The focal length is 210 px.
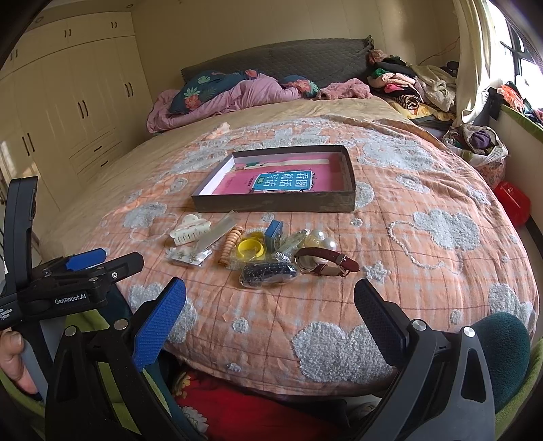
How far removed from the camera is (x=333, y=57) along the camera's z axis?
1504 mm

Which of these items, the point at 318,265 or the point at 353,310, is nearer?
the point at 353,310

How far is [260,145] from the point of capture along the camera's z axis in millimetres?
633

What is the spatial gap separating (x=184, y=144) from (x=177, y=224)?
28.19 inches

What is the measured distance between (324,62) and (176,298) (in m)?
2.265

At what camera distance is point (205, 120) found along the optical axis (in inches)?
55.99

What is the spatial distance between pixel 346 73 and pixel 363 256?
82.40 inches

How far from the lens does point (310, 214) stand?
0.345 m

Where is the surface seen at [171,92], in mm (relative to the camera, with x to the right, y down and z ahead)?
(-904, -1196, 1491)

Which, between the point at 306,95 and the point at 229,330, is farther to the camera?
the point at 306,95

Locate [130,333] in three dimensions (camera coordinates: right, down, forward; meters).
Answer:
(-0.059, 0.047, 0.064)

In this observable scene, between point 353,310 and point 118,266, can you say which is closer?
point 118,266

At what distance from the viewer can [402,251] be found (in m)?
0.246

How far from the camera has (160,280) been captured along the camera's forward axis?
0.296 meters

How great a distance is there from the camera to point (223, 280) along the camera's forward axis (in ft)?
0.917

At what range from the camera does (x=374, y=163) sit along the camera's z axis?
446 millimetres

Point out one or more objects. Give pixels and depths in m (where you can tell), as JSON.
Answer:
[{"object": "small blue box", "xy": [273, 232], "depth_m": 0.284}, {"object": "shallow dark box", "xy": [272, 204], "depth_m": 0.354}, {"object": "orange coil tie", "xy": [231, 246]}, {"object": "purple duvet", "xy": [217, 98], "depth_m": 1.426}, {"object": "brown-strapped watch", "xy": [326, 263]}, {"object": "earring card", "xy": [190, 256], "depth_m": 0.310}]

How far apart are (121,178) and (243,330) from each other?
94.2 cm
